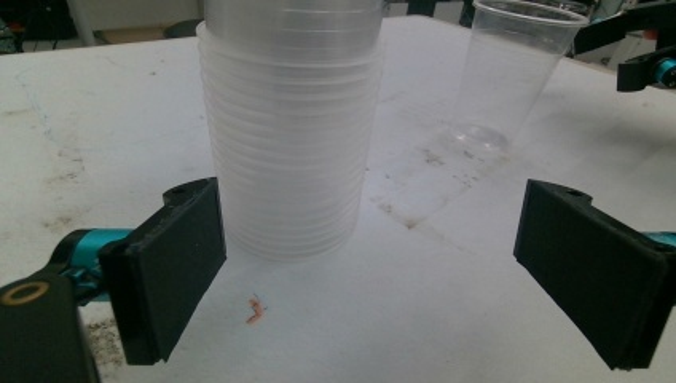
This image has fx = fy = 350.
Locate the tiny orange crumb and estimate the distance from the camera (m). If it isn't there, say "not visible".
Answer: x=255, y=310, 0.133 metres
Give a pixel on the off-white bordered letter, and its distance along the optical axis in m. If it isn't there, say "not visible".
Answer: not visible
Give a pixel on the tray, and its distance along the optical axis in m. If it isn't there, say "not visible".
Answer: not visible
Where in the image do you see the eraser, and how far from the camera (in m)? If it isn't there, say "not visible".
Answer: not visible
